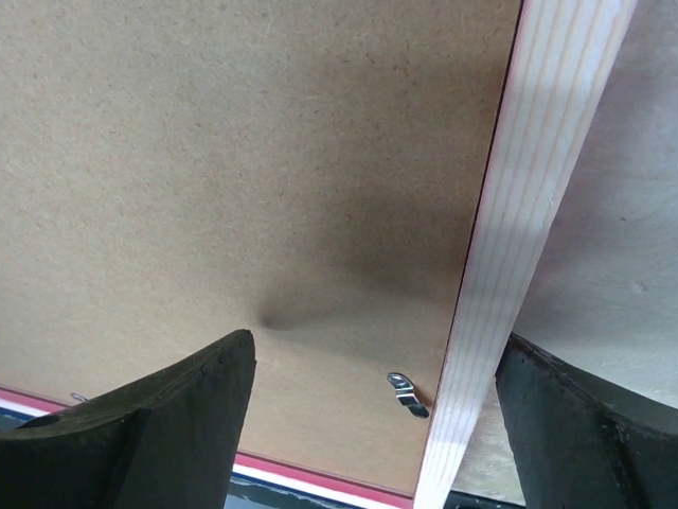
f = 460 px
In the photo, does the small metal clip seen at (405,395) appear to the left of the hand?
a. Yes b. No
b
